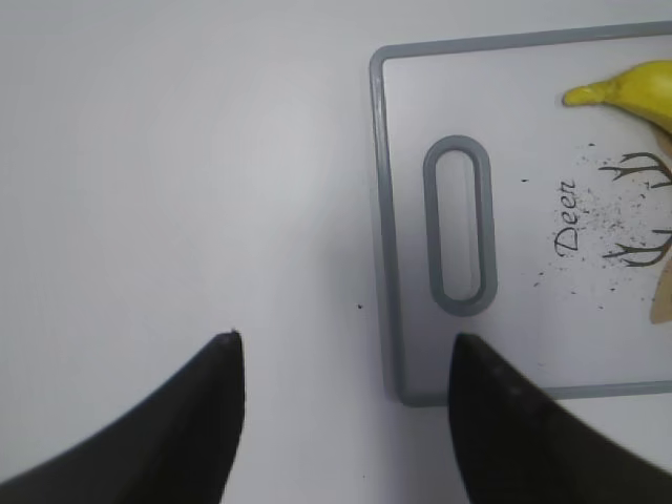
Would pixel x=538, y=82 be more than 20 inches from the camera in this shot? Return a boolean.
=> False
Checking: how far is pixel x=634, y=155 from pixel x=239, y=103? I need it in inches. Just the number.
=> 9.5
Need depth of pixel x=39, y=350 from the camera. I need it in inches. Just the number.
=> 13.6
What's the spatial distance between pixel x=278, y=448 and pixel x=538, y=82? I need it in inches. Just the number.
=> 11.2
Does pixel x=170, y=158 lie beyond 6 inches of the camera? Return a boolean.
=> True
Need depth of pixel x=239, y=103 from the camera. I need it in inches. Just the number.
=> 12.7
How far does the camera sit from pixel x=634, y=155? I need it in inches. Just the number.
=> 12.2
